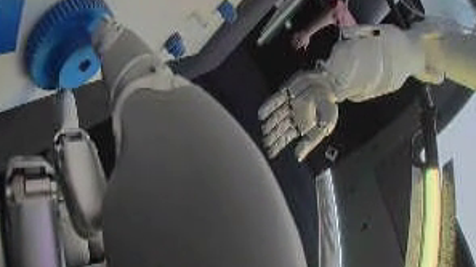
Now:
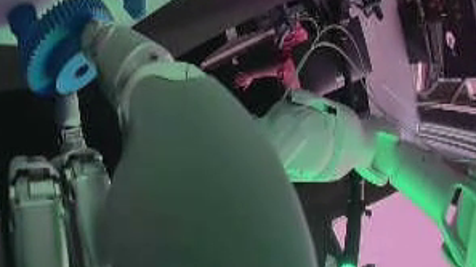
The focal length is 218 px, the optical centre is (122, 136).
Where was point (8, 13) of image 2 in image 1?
[167, 42]
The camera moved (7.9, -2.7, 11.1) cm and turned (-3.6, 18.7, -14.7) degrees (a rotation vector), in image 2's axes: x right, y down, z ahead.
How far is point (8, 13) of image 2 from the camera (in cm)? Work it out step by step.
In image 1: (167, 42)
Lens distortion: too large to triangulate
Depth ~ 13.8 cm
